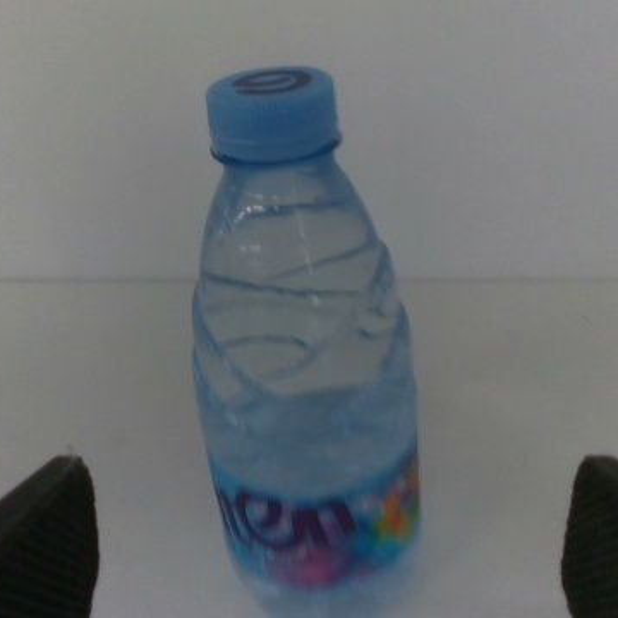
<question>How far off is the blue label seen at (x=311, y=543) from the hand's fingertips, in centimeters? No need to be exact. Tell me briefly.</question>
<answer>The distance separating the blue label seen at (x=311, y=543) from the fingertips is 11 cm.</answer>
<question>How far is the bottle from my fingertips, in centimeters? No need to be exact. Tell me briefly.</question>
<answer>The Euclidean distance from the gripper fingertips to the bottle is 9 cm.</answer>
